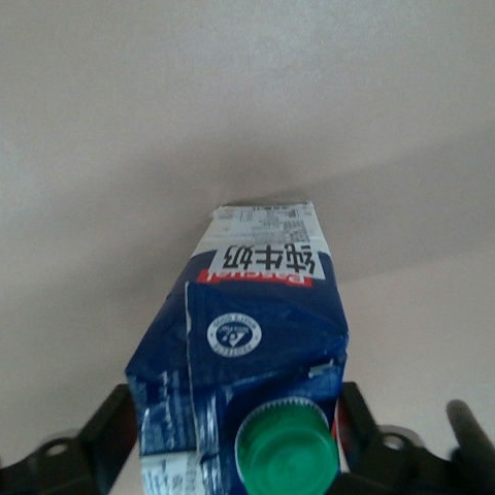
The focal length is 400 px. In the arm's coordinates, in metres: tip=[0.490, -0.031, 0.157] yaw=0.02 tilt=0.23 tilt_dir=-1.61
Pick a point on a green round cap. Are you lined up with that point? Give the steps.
Green round cap: pixel (287, 454)
Where the gripper would land: (237, 394)
Gap right in the picture ≈ 0.018 m
Gap up in the picture ≈ 0.014 m (measured parallel to the ground, though from here the point appears below the landing spot)
Picture right, in the arm's axes = (cos(yaw), sin(yaw)) = (cos(0.02), sin(0.02)) = (1.000, 0.020)
Picture up, in the arm's axes = (-sin(yaw), cos(yaw)) = (-0.020, 1.000)
Move = gap right * picture right + gap up * picture up = 0.018 * (1.000, 0.020) + 0.014 * (-0.020, 1.000) = (0.018, 0.014) m
New position = tip + move = (0.490, -0.031) + (0.018, 0.014) = (0.508, -0.017) m
Distance to move = sqrt(0.018^2 + 0.014^2) = 0.023 m
Lined up (within 0.02 m)? 0.023 >= 0.02, so no
